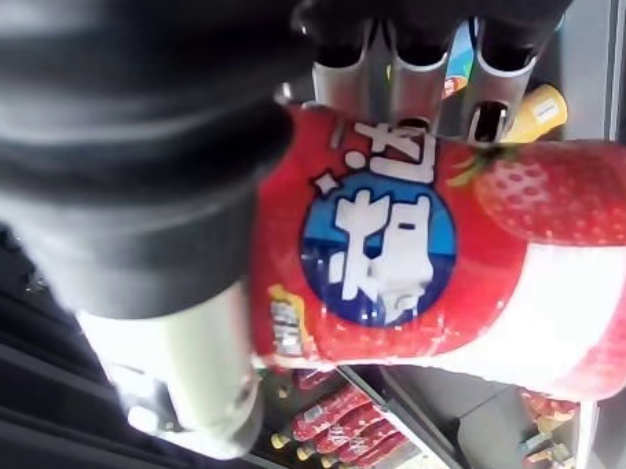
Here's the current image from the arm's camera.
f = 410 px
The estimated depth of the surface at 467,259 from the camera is 0.080 m.
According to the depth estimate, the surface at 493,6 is 0.069 m from the camera.
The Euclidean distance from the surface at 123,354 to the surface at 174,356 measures 0.008 m.
